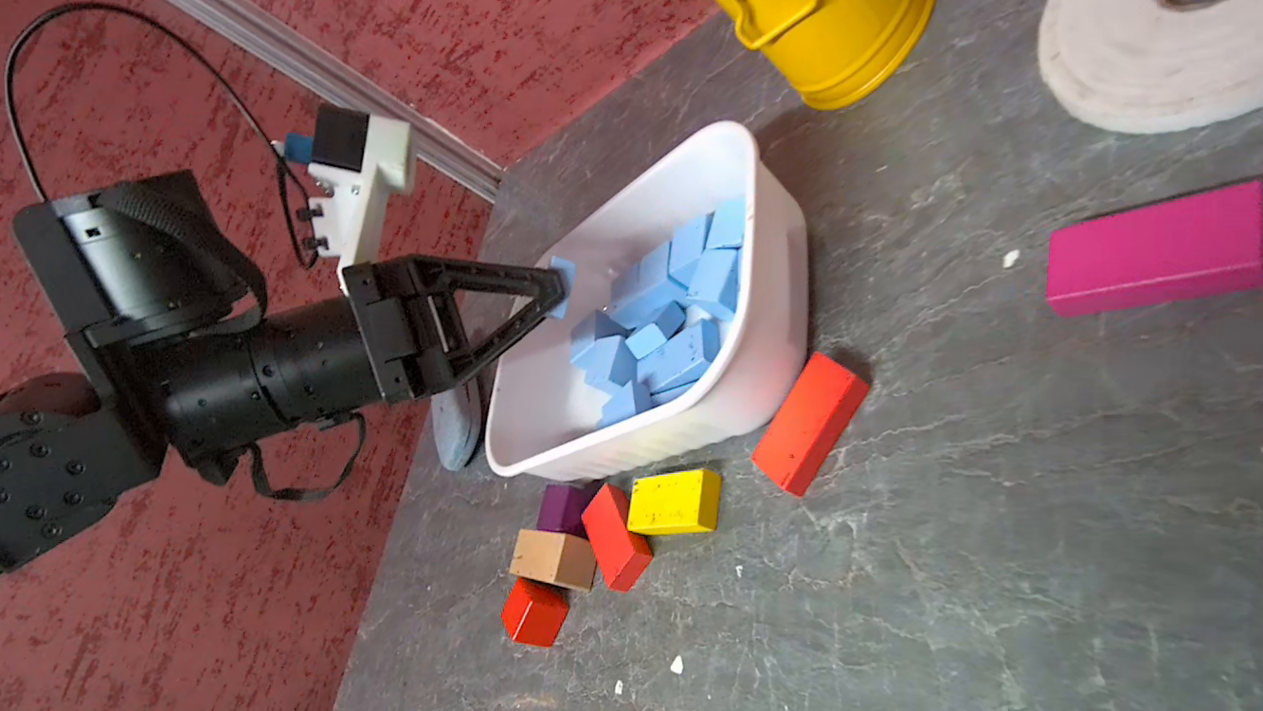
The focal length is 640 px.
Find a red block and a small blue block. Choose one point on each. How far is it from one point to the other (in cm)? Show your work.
Red block: at (814, 416), depth ≈ 30.1 cm
Small blue block: at (688, 242), depth ≈ 39.7 cm
Offset in the image plane ≈ 11.6 cm
Depth offset = 39.7 − 30.1 = 9.6 cm
Total distance = √(offset in the image plane² + depth offset²) = √(11.6² + 9.6²) = 15.1 cm
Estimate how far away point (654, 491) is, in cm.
37.2
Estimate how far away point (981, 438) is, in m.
0.253
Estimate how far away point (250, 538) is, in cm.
71.0
